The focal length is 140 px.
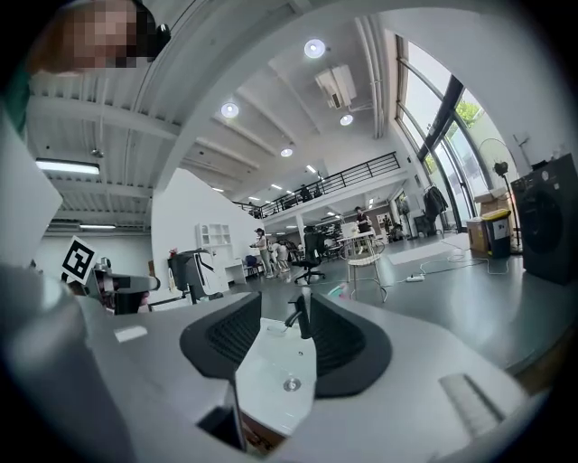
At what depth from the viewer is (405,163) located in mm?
3944

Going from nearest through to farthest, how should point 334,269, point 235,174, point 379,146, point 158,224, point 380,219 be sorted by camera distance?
point 158,224
point 334,269
point 379,146
point 380,219
point 235,174

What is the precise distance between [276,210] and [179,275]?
21.818ft

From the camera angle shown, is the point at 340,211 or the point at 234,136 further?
the point at 340,211

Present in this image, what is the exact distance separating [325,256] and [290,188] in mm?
6053

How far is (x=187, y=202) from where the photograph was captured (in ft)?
10.882

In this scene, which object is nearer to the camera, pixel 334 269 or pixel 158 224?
pixel 158 224

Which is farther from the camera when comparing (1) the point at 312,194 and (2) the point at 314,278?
(1) the point at 312,194

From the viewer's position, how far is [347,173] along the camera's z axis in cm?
560.4

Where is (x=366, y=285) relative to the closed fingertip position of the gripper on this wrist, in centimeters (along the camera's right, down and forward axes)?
(122.5, 85.6, 169.6)

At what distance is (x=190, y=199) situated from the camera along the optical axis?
3.419 m

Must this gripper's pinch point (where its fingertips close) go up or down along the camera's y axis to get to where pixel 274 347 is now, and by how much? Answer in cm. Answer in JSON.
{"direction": "down", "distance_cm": 41.5}

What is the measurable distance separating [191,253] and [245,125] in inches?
216.98

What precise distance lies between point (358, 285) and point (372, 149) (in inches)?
232.94

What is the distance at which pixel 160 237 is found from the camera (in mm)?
2109

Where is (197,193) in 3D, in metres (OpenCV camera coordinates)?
(-2.674, -0.947, 3.676)

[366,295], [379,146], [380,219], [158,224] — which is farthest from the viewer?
[380,219]

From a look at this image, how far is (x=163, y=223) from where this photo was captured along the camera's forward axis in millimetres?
2311

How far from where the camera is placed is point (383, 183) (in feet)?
15.430

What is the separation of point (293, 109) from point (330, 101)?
1.685m

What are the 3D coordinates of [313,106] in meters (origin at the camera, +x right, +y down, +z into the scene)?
(1.121, -4.748, 4.390)

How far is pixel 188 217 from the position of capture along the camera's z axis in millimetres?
3266

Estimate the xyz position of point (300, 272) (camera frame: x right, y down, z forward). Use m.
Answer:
(0.419, 1.370, 3.826)

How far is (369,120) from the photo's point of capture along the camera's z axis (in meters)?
4.782

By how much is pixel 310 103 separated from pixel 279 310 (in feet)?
21.468

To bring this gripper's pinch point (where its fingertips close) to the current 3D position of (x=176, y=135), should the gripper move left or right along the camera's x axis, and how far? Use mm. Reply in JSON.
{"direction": "left", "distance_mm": 1386}

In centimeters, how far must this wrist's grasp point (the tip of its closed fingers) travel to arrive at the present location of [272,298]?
249.1
